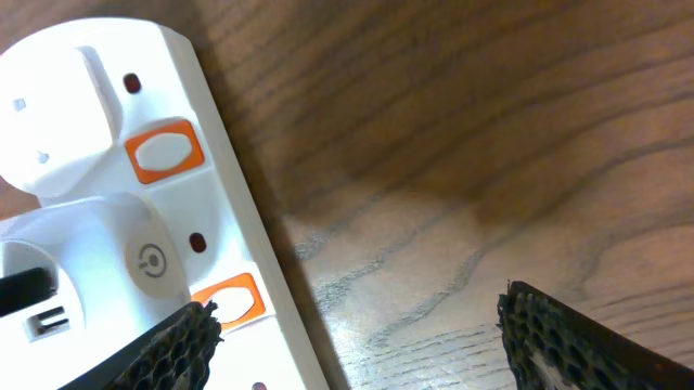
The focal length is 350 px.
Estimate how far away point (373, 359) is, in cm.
13.6
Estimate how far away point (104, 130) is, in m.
0.111
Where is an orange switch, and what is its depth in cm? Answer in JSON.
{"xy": [165, 151], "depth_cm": 11.4}
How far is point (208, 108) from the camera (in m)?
0.125
